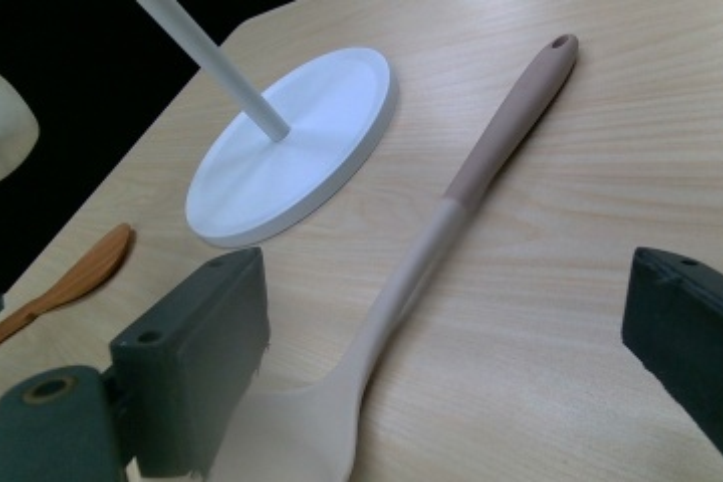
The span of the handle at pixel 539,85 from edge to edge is 2 centimetres.
